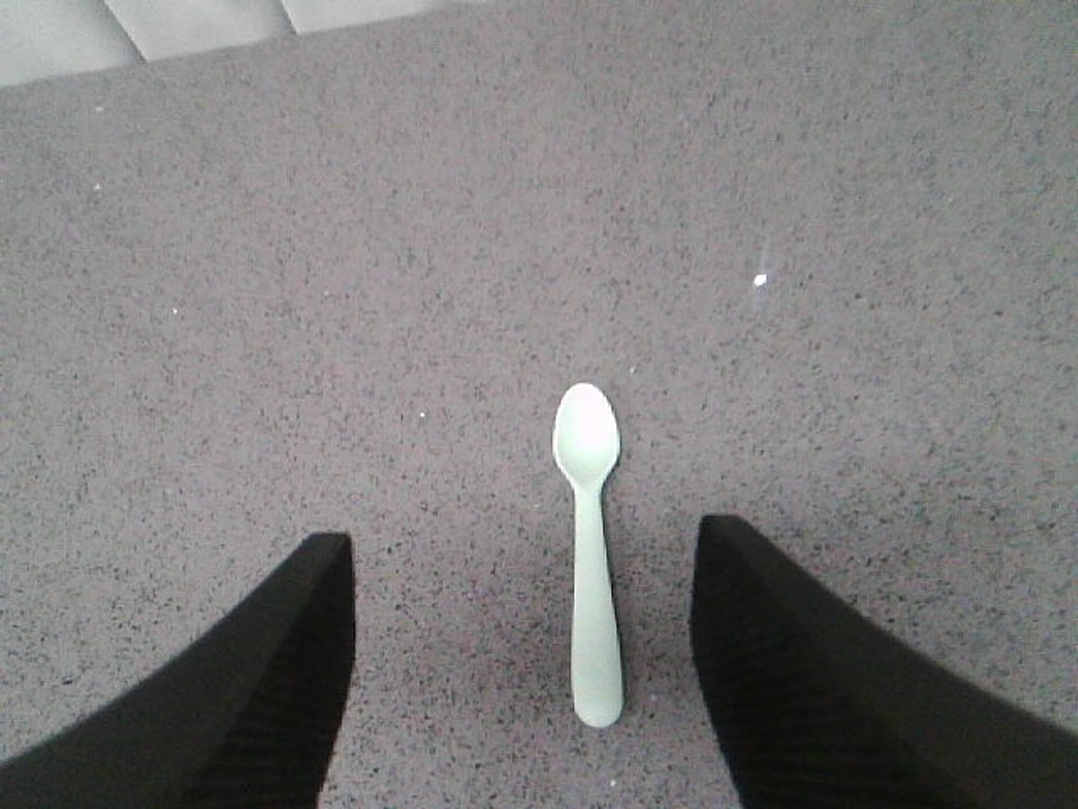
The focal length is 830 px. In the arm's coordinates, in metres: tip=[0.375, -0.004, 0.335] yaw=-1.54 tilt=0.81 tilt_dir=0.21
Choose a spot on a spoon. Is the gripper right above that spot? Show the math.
Spoon: at (585, 428)
Spot straight below the gripper: (623, 689)
Offset right in the image: about -0.012 m
Offset up in the image: about 0.120 m
Image right, in the arm's axes = (cos(yaw), sin(yaw)) = (cos(-1.54), sin(-1.54)) = (0.031, -1.000)
Image up, in the arm's axes = (-sin(yaw), cos(yaw)) = (1.000, 0.031)
Move = offset right * image right + offset up * image up = -0.012 * (0.031, -1.000) + 0.120 * (1.000, 0.031) = (0.120, 0.016) m
Goal = tip + move = (0.375, -0.004) + (0.120, 0.016) = (0.495, 0.012) m
Distance to move = sqrt(0.120^2 + 0.016^2) = 0.121 m
Lined up (within 0.02 m)? 0.121 >= 0.02, so no
